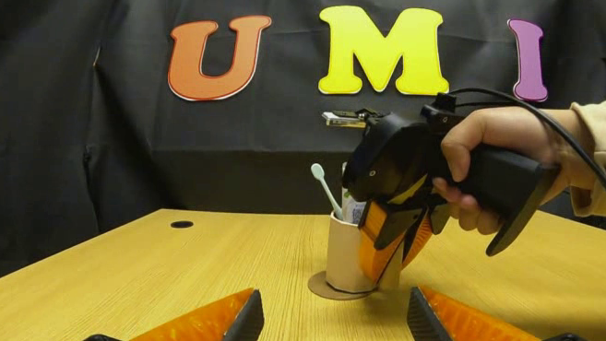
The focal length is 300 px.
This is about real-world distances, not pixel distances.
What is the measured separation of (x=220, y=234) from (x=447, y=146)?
0.48 meters

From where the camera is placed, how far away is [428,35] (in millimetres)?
677

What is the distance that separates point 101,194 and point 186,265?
49.8 centimetres

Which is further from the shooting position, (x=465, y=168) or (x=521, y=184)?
(x=465, y=168)

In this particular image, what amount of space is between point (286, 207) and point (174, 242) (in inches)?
12.37

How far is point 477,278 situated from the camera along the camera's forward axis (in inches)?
12.99

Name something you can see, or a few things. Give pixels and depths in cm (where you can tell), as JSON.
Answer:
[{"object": "wooden worktop", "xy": [122, 278], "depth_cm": 32.7}, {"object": "toothpaste", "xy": [353, 209]}, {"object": "round brown coaster", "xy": [323, 288], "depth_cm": 34.1}, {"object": "toothbrush", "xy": [320, 177]}]

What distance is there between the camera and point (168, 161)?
0.71 meters

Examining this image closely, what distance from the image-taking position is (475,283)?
0.32 meters

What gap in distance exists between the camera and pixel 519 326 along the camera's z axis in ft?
0.67

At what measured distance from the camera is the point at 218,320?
0.370 feet

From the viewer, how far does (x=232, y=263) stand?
419 mm

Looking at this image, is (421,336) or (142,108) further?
(142,108)

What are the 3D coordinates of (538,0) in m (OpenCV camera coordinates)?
(0.792, -0.695, 0.608)

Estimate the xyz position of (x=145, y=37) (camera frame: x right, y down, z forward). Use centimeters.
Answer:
(-46.7, -43.1, 68.2)

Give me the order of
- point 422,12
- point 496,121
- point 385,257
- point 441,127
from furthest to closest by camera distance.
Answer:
point 422,12 > point 385,257 > point 441,127 > point 496,121

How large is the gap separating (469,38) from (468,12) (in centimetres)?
11.2

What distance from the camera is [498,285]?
30.3 cm
